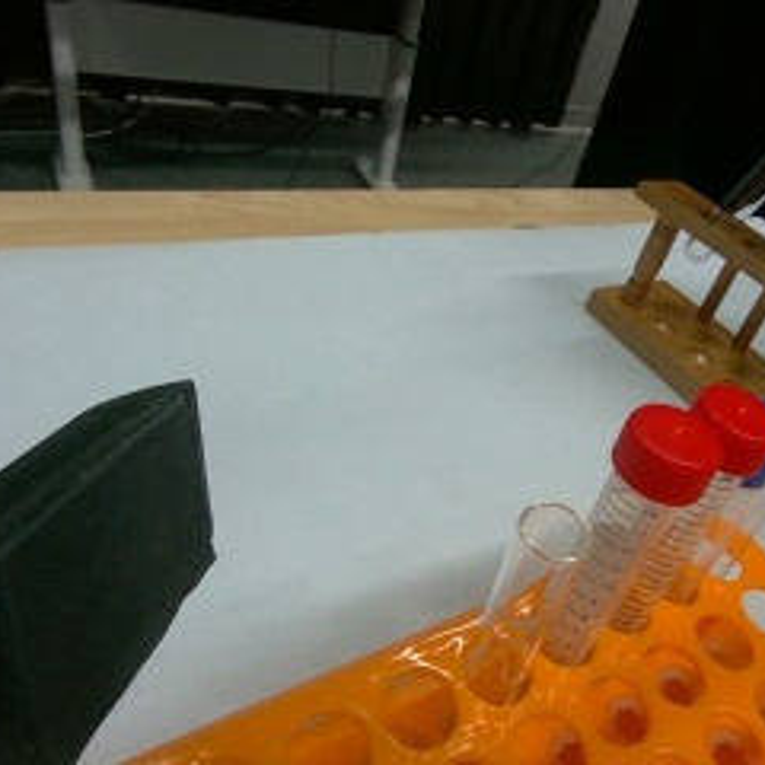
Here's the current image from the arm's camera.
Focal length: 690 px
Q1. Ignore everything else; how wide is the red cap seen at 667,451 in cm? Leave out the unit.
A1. 2.0

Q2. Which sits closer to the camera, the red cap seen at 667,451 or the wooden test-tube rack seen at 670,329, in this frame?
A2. red cap

